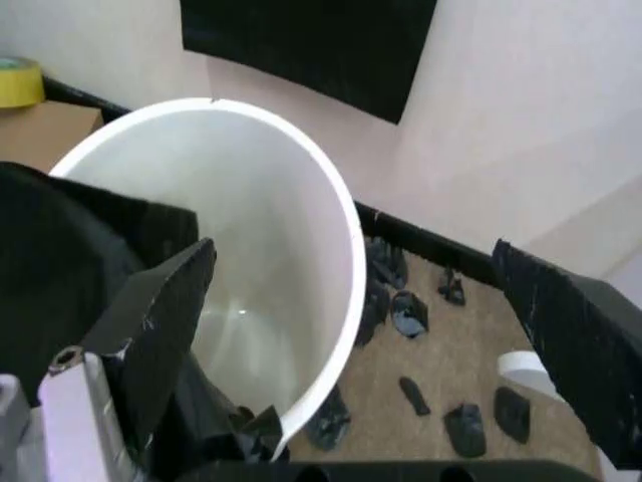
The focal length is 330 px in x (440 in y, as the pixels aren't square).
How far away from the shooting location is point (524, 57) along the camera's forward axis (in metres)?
0.385

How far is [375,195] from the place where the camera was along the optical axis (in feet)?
1.859

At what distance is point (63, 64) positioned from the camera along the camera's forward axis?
1.890 ft

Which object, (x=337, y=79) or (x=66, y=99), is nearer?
(x=337, y=79)

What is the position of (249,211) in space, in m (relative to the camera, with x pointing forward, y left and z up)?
(0.384, 0.080, 0.027)

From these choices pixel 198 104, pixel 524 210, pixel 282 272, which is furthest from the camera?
pixel 524 210

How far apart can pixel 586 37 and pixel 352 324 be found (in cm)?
36.9

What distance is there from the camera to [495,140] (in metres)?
0.453

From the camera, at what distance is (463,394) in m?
0.510

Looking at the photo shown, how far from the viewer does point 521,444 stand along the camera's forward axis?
0.487 metres

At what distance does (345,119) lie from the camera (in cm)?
49.9

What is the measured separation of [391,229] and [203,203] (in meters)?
0.350

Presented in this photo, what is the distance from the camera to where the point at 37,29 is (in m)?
0.547

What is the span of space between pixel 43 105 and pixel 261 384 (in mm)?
538

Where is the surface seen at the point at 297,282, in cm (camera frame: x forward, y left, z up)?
(38.8, 2.4, -3.6)

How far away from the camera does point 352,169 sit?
548 mm

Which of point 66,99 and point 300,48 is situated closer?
point 300,48

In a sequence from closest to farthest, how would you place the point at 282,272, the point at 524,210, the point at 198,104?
the point at 198,104 < the point at 282,272 < the point at 524,210

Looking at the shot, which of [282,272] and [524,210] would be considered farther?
[524,210]

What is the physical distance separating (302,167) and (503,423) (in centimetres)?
43.4

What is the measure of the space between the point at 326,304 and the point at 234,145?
0.156 metres

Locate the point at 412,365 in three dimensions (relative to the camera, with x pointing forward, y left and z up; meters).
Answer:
(0.516, -0.151, -0.146)

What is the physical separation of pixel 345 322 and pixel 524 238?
0.444 metres
